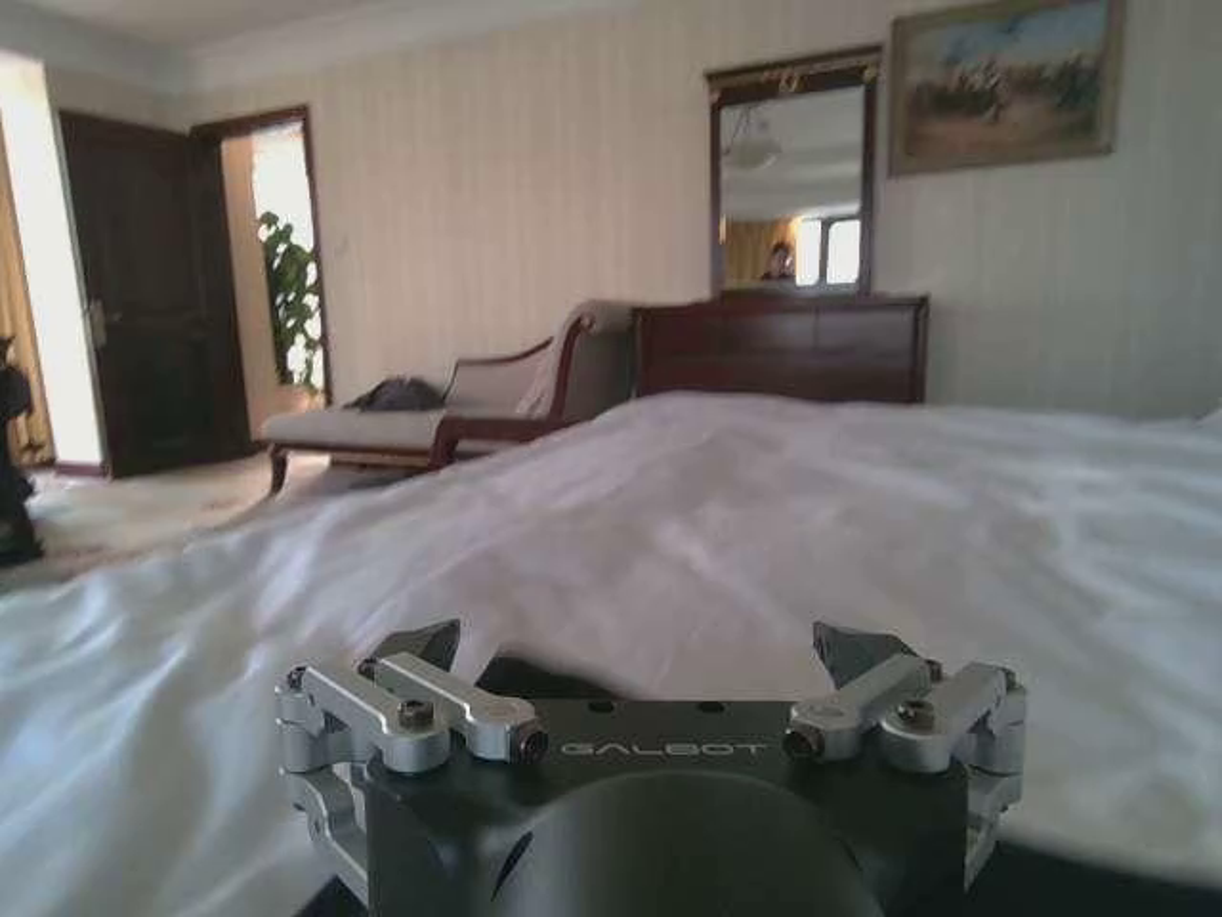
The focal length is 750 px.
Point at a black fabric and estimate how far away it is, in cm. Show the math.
Location: (401, 392)
Edges: (363, 394), (442, 394)
Size in the image = 442 - 363 = 79 px
True size ≈ 40.7 cm
Distance = focal length * true size / size in the image = 750 * 40.7 / 79 = 386.4 cm
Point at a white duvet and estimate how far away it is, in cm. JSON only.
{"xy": [663, 545], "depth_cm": 55.6}
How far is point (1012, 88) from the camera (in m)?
2.89
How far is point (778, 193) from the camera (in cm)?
326.2
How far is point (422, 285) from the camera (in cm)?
410.3
